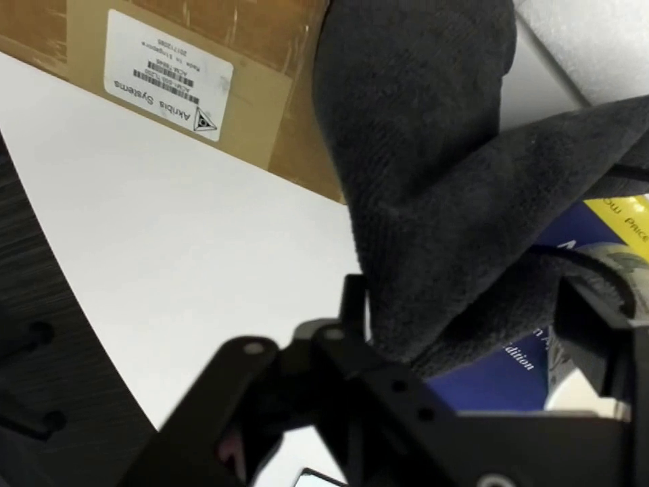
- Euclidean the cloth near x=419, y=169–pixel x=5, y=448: 2387 mm.
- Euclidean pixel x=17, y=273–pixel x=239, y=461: 1752 mm.
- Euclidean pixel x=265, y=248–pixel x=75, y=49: 178 mm.
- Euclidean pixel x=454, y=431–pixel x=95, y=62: 312 mm.
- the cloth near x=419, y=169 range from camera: 195 mm.
